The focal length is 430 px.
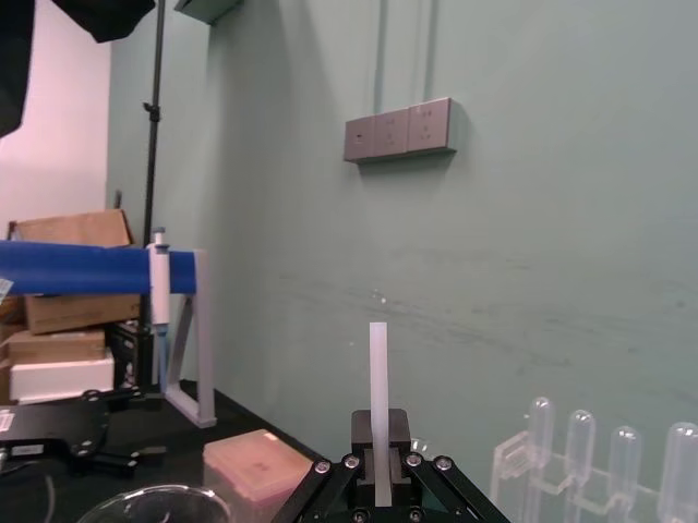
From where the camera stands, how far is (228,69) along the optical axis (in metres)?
1.42

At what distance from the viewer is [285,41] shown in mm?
1182

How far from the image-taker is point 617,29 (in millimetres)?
594

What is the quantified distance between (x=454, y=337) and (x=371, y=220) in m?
0.31

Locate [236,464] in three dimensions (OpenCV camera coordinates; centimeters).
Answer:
(-12.9, 21.6, 47.0)

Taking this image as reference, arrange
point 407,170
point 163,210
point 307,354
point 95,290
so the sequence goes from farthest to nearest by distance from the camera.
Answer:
point 163,210
point 307,354
point 407,170
point 95,290

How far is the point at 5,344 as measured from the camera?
5.007 feet

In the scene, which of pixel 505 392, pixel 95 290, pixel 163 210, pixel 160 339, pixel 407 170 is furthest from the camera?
pixel 163 210

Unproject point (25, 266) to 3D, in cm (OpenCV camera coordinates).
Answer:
(-41.3, -0.3, 53.7)

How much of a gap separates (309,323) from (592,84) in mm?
758

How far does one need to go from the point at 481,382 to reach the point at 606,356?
20.4 cm

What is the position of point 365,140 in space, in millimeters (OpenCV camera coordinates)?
(26, -268, 893)

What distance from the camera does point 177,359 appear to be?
2.505 ft

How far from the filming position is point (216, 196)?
56.97 inches

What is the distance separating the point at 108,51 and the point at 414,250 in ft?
8.45

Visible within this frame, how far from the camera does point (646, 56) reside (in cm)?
56.9

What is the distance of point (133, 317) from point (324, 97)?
4.302 feet

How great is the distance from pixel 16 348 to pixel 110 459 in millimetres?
1519

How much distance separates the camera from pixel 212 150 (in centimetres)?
148.4

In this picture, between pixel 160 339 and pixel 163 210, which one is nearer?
pixel 160 339

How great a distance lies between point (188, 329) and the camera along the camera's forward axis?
75.3cm

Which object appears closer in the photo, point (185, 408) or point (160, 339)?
point (160, 339)

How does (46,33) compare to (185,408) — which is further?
(46,33)
